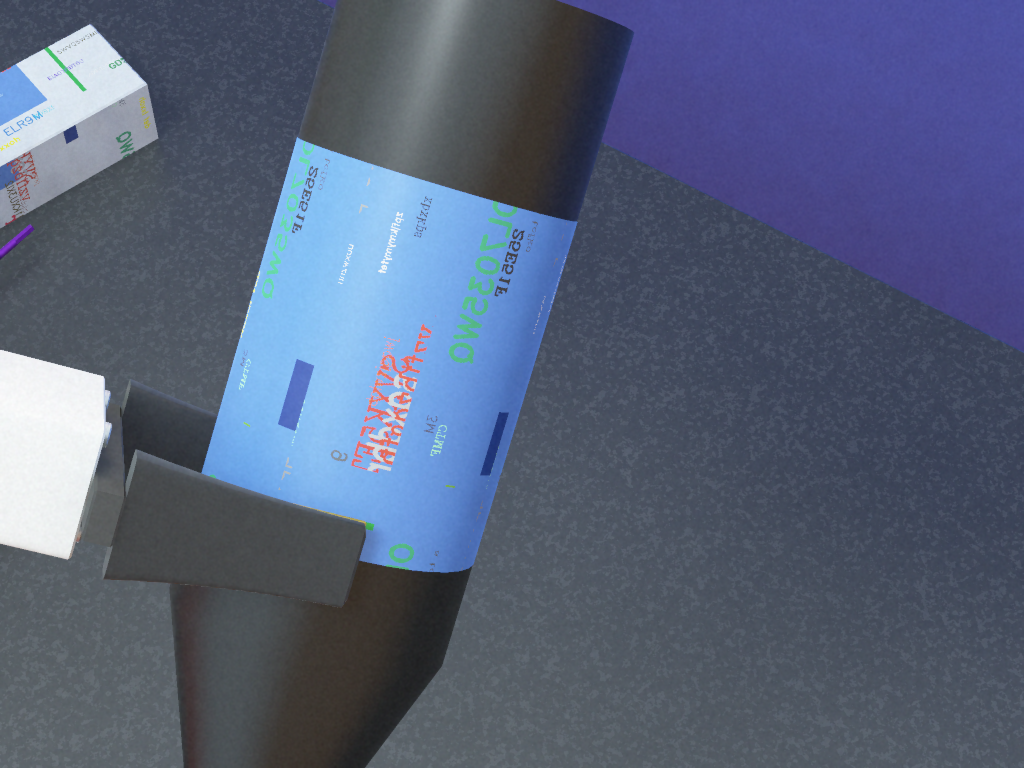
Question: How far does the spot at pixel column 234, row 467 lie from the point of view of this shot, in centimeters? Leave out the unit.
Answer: 40.0

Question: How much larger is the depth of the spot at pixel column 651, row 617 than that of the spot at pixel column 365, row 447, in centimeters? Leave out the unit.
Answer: 36.2

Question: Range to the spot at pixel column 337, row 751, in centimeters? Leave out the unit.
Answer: 40.9

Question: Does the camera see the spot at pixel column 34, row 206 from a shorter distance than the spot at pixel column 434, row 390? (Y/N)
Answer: N

